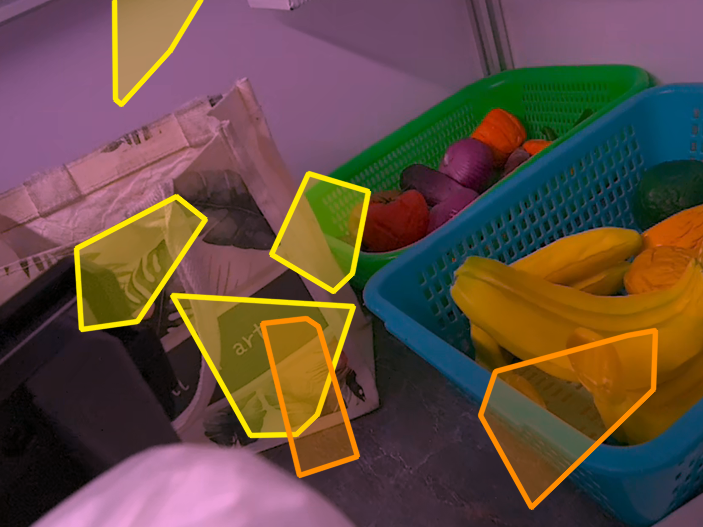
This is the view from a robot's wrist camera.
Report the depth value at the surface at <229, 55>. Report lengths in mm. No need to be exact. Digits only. 676
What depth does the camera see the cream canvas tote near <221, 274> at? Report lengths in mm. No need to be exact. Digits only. 421
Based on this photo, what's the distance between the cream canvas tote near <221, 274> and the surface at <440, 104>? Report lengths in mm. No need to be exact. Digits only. 445
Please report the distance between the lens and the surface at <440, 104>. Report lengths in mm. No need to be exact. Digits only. 759
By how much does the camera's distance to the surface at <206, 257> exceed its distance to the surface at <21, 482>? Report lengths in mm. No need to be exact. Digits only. 283
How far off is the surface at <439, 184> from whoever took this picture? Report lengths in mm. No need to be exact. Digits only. 664
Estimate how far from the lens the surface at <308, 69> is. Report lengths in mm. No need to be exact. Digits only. 715
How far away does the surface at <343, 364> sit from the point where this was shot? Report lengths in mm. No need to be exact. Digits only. 487
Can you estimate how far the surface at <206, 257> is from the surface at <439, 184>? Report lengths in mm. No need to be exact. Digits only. 332
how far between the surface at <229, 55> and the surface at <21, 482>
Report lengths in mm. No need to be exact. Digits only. 610
